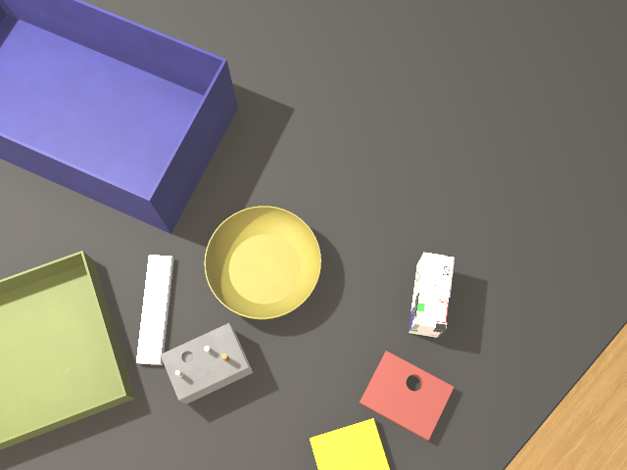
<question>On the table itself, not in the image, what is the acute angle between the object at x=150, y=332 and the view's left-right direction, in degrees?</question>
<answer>87</answer>
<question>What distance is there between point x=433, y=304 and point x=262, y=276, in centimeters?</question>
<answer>18.2</answer>
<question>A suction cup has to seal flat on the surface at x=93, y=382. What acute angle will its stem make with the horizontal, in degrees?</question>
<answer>90</answer>
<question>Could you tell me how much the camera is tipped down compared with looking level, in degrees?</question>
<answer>73</answer>
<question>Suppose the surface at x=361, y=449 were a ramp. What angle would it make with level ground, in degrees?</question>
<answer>0</answer>
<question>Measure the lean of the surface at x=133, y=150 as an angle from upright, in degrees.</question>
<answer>90</answer>
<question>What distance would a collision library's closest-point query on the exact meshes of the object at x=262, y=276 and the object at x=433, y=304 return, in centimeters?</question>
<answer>10.0</answer>
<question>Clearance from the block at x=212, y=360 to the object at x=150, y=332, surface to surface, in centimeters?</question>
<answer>0.6</answer>
